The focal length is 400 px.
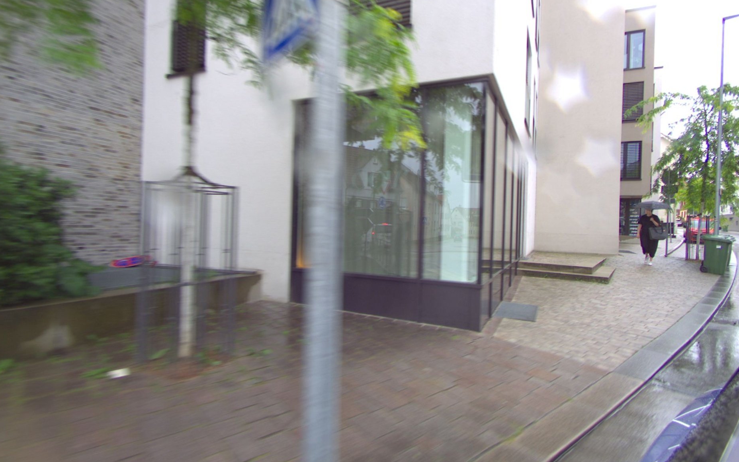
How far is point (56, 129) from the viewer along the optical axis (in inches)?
261

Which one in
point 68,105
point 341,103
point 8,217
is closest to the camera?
point 341,103

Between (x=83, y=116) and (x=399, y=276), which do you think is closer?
(x=399, y=276)

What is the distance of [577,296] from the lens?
751 cm

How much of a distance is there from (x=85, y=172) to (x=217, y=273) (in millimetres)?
3078

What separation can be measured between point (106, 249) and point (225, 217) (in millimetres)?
2388

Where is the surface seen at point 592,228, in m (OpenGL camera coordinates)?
(8.42, 0.09, -14.92)

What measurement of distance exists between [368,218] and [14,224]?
171 inches

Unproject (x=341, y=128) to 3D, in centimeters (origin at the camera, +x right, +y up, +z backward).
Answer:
(-14, 49, -194)

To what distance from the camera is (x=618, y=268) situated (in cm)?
1095

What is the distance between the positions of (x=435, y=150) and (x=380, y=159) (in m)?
0.89

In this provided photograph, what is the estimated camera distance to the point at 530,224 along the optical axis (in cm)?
1256

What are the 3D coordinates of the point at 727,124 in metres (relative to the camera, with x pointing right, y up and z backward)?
(12.74, 3.63, -14.07)

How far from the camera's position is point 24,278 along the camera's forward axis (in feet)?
12.5

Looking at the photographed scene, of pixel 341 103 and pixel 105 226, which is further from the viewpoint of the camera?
pixel 105 226

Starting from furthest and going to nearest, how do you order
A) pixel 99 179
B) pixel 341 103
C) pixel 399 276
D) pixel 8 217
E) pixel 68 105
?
pixel 99 179 → pixel 68 105 → pixel 399 276 → pixel 8 217 → pixel 341 103

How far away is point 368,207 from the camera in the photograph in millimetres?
6394

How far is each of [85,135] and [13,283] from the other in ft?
13.9

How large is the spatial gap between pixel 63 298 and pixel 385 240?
4.12m

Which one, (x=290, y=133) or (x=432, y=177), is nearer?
(x=432, y=177)

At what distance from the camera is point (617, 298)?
745 centimetres

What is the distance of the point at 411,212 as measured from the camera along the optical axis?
609 centimetres

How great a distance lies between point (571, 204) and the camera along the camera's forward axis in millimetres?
15262
